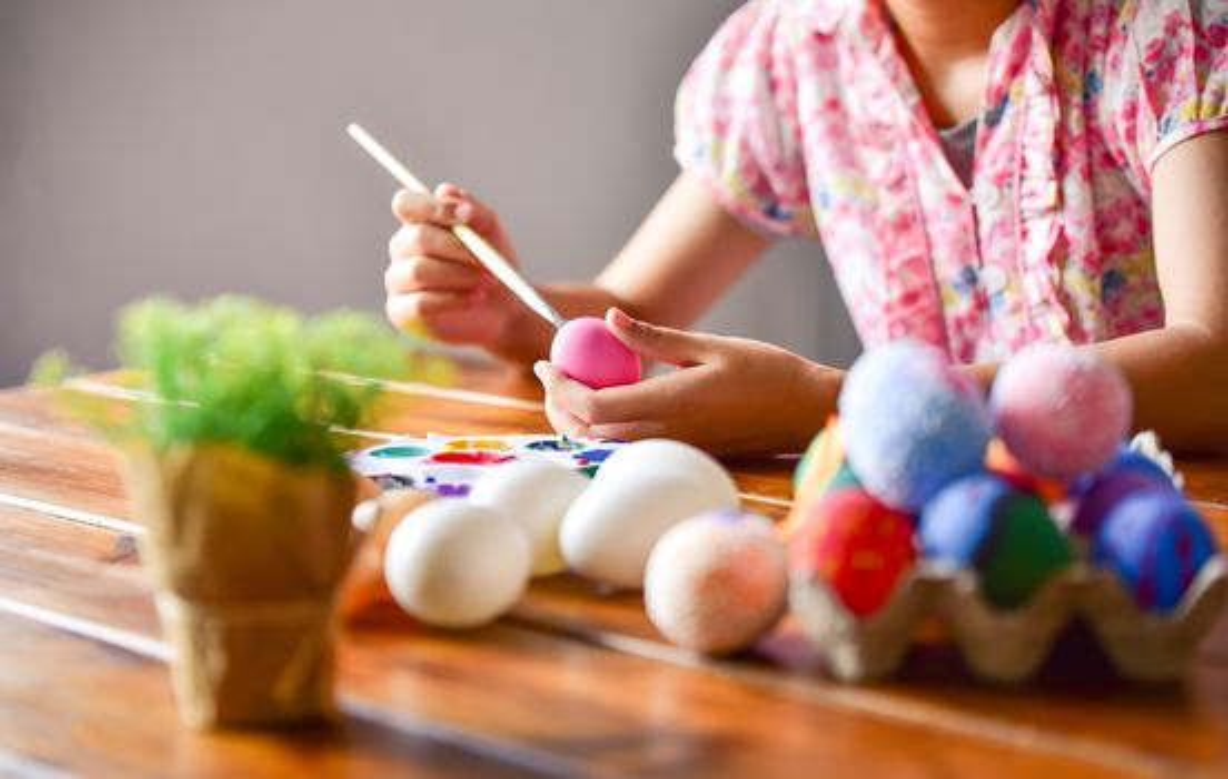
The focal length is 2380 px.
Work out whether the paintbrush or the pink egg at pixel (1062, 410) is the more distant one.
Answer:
The paintbrush.
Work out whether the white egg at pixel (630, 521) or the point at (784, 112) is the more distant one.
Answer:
The point at (784, 112).
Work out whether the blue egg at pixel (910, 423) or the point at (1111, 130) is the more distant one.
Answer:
The point at (1111, 130).
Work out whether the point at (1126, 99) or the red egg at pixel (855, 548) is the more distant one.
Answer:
The point at (1126, 99).
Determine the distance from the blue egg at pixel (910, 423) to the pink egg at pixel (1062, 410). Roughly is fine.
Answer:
5 cm.
